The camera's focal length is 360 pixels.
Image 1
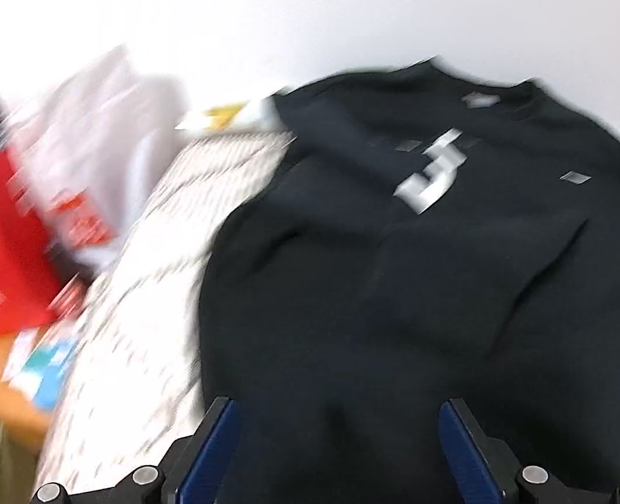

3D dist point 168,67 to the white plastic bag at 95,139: 147 millimeters
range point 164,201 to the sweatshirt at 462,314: 303 millimeters
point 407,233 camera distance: 247 millimeters
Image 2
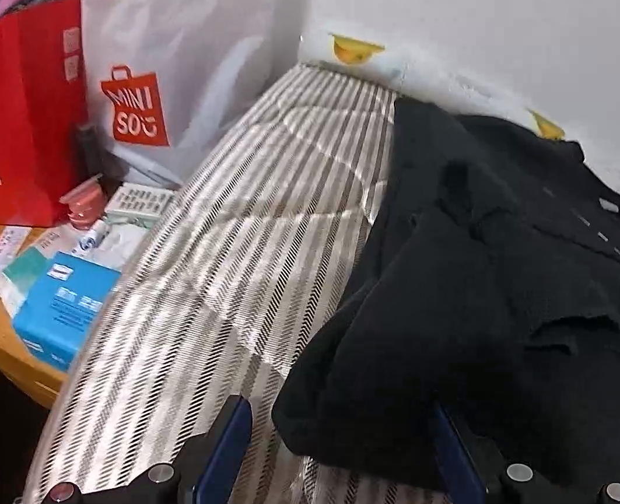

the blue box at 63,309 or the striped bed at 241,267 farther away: the blue box
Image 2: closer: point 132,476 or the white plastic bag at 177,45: point 132,476
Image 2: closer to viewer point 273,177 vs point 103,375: point 103,375
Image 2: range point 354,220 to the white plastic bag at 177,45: 263 millimeters
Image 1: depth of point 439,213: 263 millimeters
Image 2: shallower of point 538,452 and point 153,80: point 538,452
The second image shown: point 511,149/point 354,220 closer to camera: point 354,220
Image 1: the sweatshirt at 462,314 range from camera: 206 millimeters
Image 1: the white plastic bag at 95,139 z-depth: 381 millimeters
